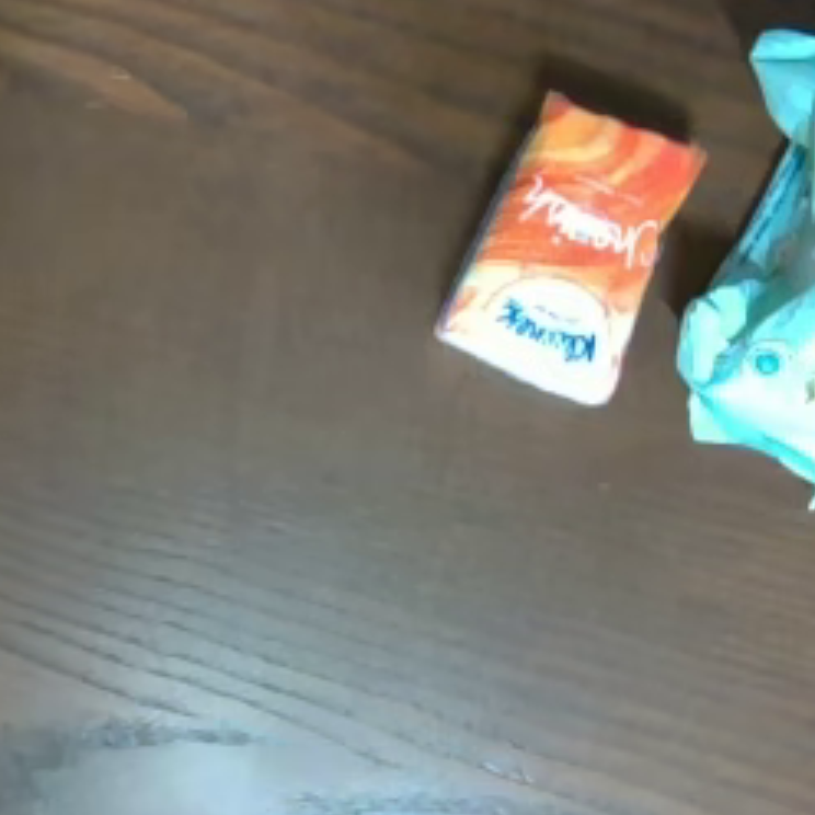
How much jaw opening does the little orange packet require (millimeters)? About 46 millimeters, judging by the image.
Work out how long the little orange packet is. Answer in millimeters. It comes to about 72 millimeters.
